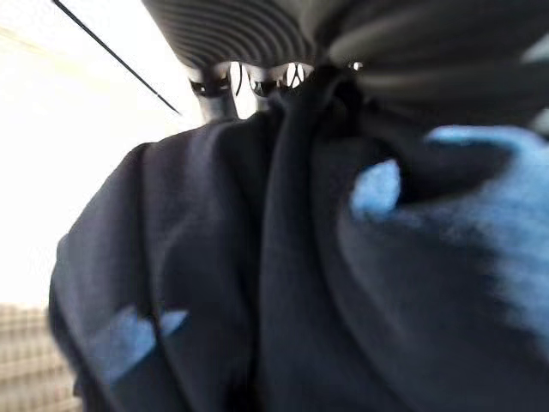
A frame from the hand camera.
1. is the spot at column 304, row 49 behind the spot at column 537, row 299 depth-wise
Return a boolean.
True
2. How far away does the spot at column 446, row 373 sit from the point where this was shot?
Around 47 mm
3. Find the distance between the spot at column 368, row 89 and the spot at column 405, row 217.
Around 31 mm
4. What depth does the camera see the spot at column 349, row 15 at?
Around 53 mm
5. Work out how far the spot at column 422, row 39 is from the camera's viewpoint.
Around 48 mm
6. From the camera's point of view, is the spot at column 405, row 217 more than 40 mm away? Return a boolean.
True
